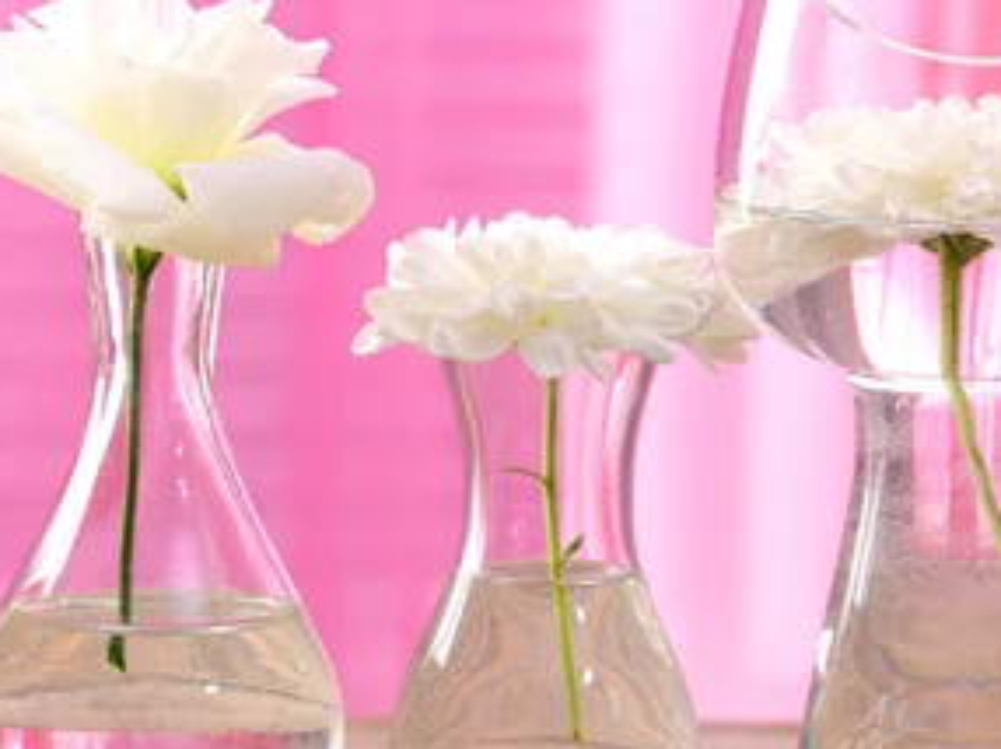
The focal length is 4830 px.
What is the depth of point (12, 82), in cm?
95.0
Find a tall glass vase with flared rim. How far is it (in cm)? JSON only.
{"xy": [971, 320], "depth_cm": 94.4}
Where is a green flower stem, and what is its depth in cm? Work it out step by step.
Position in the image: (134, 449)
Endpoints: (120, 670), (145, 250)
Apparent size = sqrt((145 - 120)^2 + (670 - 250)^2) = 421 px
True size: about 8.4 cm
Distance from the camera = focal length * true size / apparent size = 4830 * 8.4 / 421 = 96.4 cm
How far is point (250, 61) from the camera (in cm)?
94.8
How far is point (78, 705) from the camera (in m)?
0.960
